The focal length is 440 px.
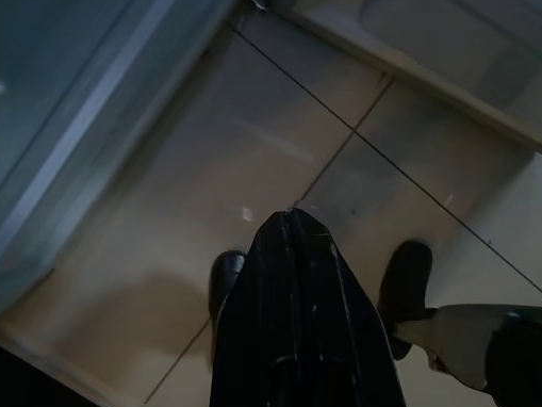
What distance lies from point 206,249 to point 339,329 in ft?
2.094

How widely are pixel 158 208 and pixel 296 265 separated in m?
0.619

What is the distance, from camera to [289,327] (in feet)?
0.230

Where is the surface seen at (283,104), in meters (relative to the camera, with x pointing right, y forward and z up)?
(0.020, 0.685, 0.157)

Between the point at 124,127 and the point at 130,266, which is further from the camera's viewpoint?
the point at 130,266

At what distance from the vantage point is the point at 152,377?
0.704m

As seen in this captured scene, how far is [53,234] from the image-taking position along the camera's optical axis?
56.5 cm

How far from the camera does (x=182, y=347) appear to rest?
2.322 ft

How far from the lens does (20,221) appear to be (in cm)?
34.2

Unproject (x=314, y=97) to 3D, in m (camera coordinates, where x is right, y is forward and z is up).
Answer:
(0.070, 0.691, 0.170)

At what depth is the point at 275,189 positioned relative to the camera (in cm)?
69.9

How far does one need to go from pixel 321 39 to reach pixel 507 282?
532 mm

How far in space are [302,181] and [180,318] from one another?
0.964ft

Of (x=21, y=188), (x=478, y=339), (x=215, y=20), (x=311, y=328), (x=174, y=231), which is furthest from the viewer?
(x=174, y=231)

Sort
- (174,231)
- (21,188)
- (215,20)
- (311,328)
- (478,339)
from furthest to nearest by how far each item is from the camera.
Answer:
(174,231) → (215,20) → (478,339) → (21,188) → (311,328)

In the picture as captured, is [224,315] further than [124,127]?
No

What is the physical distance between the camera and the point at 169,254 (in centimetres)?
68.7

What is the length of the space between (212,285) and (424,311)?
32.7 centimetres

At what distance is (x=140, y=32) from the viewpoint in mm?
339

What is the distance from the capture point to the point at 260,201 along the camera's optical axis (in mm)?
698

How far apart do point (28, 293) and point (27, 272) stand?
0.091 feet

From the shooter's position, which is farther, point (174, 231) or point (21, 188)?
point (174, 231)

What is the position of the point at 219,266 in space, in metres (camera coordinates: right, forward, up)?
(-0.081, 0.692, -0.100)
